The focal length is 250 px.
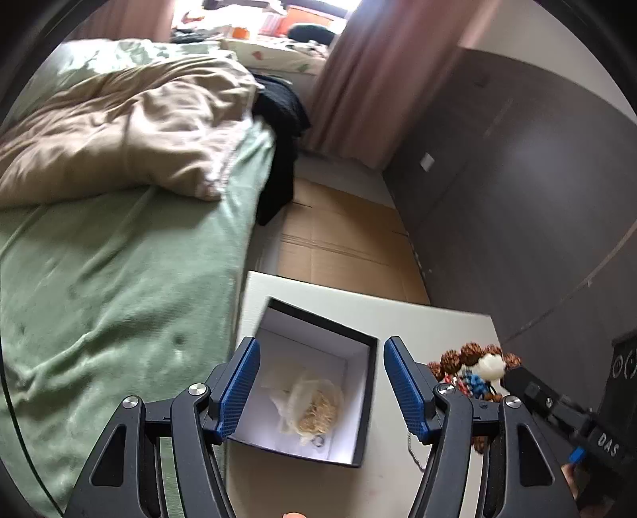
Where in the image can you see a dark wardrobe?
[538,207]

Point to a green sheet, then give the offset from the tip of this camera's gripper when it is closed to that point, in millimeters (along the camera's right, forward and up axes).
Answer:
[120,279], offset (-214, 67, 32)

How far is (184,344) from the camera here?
196 millimetres

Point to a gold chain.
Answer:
(319, 411)

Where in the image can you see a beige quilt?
(120,132)

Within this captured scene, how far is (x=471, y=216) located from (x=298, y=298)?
90.3 centimetres

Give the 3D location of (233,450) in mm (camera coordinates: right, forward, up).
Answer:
(-72, 157, -143)

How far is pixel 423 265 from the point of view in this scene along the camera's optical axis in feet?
3.638

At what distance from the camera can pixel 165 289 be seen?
8.40 inches

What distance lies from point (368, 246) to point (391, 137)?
0.829 metres

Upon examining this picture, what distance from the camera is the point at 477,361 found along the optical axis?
0.436ft

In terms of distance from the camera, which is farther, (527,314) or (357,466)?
(527,314)

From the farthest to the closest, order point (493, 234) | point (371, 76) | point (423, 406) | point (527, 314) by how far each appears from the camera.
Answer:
point (371, 76) > point (493, 234) > point (527, 314) > point (423, 406)

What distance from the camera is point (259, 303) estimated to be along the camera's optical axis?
25.1 centimetres

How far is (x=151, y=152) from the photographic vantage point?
0.232 metres

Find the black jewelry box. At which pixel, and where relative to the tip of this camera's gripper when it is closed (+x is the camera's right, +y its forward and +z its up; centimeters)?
(368, 383), offset (4.0, 5.4, -5.2)

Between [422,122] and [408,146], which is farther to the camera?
[408,146]

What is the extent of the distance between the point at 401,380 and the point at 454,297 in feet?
3.110

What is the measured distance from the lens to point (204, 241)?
27.1 cm

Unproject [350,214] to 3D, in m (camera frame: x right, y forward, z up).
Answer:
(0.153, 1.202, 0.316)

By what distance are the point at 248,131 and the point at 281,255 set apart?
1.621ft

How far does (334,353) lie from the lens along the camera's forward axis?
0.237 m
